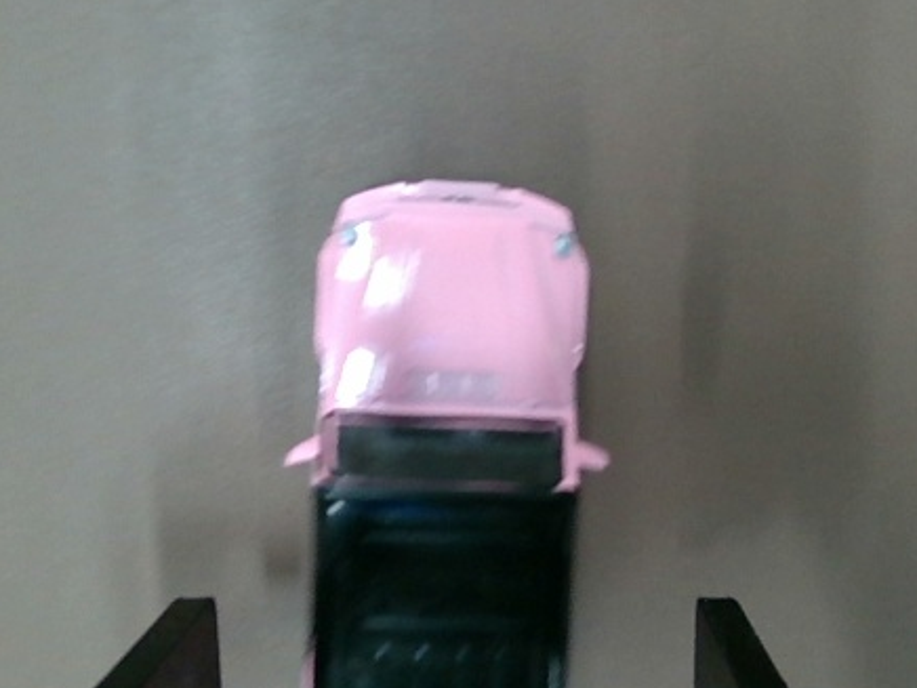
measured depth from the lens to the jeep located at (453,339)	14.6 centimeters
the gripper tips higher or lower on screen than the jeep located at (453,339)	lower
